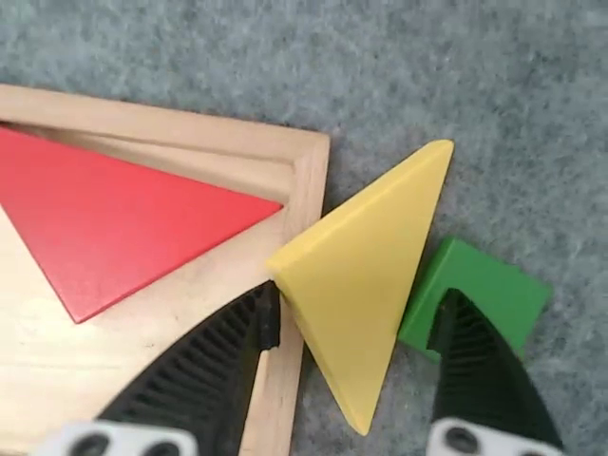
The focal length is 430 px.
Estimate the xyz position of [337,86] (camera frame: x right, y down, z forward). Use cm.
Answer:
(0.8, -4.5, 13.6)

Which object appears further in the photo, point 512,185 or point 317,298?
point 512,185

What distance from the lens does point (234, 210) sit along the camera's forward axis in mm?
127

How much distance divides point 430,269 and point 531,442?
0.064 metres

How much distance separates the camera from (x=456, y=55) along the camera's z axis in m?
0.138

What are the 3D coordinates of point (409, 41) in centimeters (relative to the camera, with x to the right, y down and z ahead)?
(3.1, -6.0, 13.7)

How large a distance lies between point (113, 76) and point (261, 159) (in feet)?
0.173

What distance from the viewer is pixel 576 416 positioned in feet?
0.474

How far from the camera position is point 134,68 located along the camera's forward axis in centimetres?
13.2

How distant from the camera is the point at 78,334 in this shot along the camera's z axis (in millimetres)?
131

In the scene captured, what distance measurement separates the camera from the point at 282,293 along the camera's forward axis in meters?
0.122

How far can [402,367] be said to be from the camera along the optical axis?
14.1 centimetres

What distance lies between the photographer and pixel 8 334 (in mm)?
129

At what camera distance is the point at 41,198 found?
0.402 ft

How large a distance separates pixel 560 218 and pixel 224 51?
0.398 feet

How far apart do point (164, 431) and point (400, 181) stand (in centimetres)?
8.7

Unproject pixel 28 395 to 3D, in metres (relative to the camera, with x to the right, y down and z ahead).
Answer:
(-0.087, 0.051, 0.130)

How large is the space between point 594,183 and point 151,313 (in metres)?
0.149

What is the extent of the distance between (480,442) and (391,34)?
0.117 meters
